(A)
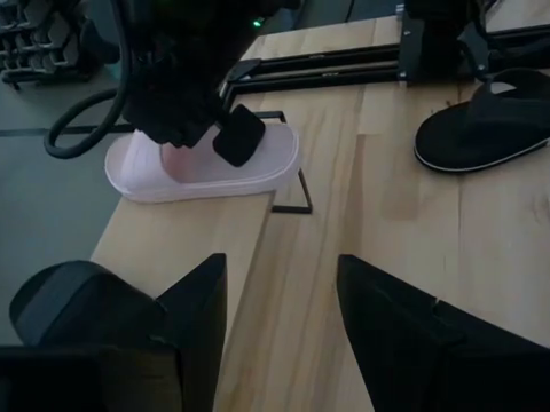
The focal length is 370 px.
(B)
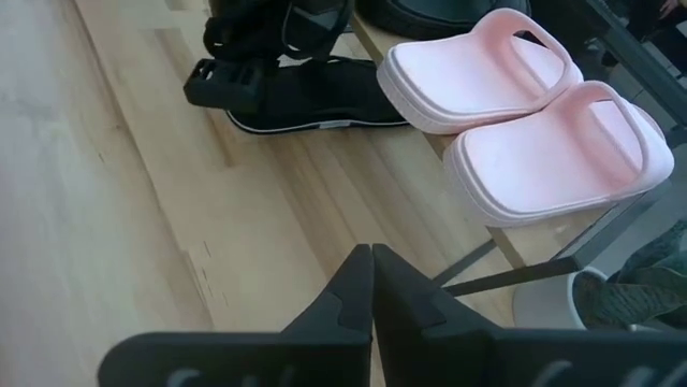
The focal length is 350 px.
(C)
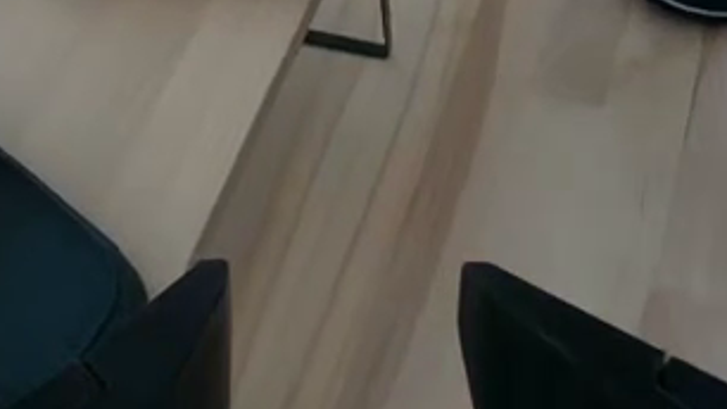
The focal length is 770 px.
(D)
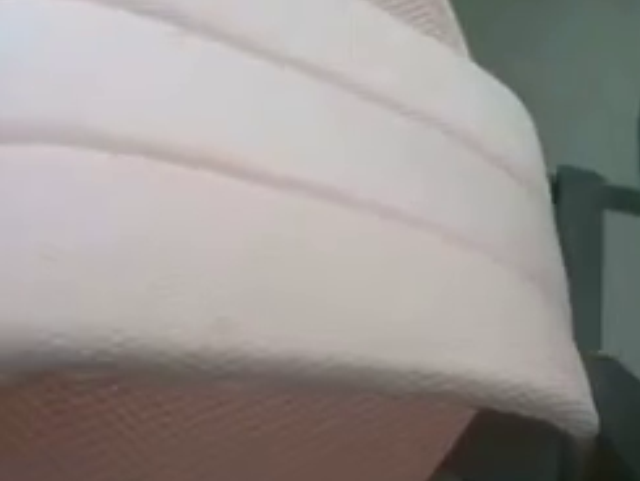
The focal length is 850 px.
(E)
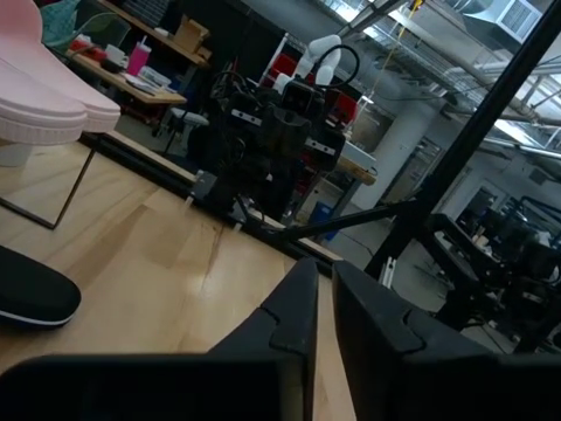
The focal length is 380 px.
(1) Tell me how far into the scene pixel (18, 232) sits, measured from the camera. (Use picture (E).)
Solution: 0.406 metres
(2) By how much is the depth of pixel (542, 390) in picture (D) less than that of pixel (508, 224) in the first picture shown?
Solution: 0.361 metres
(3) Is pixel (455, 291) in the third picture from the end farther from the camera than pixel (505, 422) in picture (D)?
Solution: yes
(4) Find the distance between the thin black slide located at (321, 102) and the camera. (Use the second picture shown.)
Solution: 0.417 metres
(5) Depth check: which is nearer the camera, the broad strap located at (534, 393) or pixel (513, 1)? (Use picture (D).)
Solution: the broad strap located at (534, 393)
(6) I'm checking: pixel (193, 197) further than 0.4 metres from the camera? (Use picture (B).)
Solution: no
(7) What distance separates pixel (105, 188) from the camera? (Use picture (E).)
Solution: 0.604 metres
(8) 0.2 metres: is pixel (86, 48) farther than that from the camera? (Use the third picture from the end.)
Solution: yes
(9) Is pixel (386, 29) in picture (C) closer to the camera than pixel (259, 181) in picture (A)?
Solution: no
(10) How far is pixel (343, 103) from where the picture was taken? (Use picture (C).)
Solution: 0.503 metres
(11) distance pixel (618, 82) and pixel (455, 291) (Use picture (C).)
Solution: 0.169 metres
